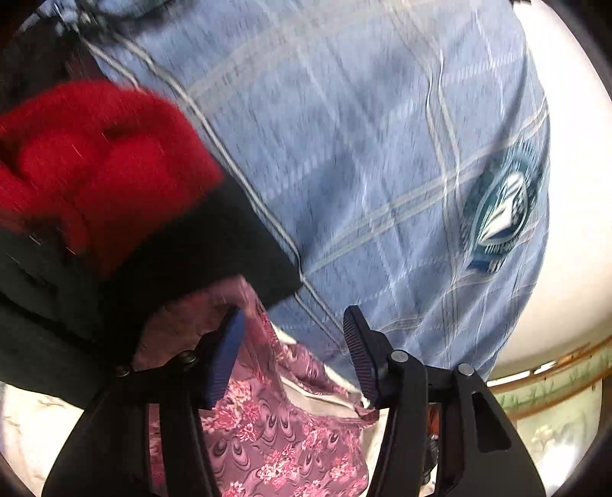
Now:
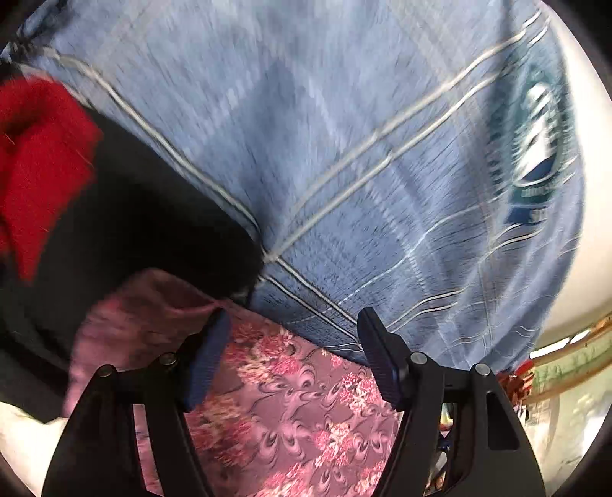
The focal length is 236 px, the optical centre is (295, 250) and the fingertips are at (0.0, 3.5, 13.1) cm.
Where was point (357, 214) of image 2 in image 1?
[363, 256]
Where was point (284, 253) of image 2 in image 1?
[309, 276]
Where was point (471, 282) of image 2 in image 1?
[434, 311]
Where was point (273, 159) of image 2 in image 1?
[327, 218]
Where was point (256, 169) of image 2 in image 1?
[311, 220]
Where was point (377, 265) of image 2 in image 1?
[368, 290]
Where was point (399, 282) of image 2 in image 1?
[381, 304]
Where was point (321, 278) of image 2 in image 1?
[329, 295]
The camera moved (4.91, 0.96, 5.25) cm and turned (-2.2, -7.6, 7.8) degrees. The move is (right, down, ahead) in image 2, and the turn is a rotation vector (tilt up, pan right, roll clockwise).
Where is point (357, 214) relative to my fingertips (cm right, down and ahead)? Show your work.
In image 1: (363, 256)
Lens distortion: small
With the camera's turn undone = (363, 256) rotated by (2.2, 7.6, -7.8) degrees = (398, 235)
Shift in x = 398 − 357 = 41 px
Pixels from centre = 398 − 295 = 103 px
Depth = (focal length × move right − pixels from centre × move ahead) / shift = (236 × 4.91 − 103 × 5.25) / 41 = (1158.76 − 540.75) / 41 = 618.01 / 41 = 15.1 cm
Right of the camera = (x − centre x) × depth / focal length = (357 − 295) × 15.1 / 236 = 4.0 cm
Down from the camera = (y − centre y) × depth / focal length = (214 − 250) × 15.1 / 236 = -2.3 cm
From the fingertips = (right, down, depth) − fingertips = (4.0, -2.3, 15.1) − (0.0, 3.5, 13.1) = (4.0, -5.8, 2.0) cm
Between the fingers? no
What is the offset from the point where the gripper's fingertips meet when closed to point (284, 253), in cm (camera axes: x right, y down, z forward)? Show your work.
In image 1: (309, 276)
Lens distortion: small
With the camera's turn undone = (309, 276) rotated by (2.2, 7.6, -7.8) degrees = (344, 263)
Shift in x = 344 − 284 = 60 px
Pixels from centre = 344 − 295 = 49 px
Depth = (focal length × move right − pixels from centre × move ahead) / shift = (236 × 4.91 − 49 × 5.25) / 60 = (1158.76 − 257.25) / 60 = 901.51 / 60 = 15.0 cm
Right of the camera = (x − centre x) × depth / focal length = (284 − 295) × 15.0 / 236 = -0.7 cm
Down from the camera = (y − centre y) × depth / focal length = (253 − 250) × 15.0 / 236 = 0.2 cm
From the fingertips = (right, down, depth) − fingertips = (-0.7, 0.2, 15.0) − (0.0, 3.5, 13.1) = (-0.7, -3.3, 1.9) cm
Between the fingers? no
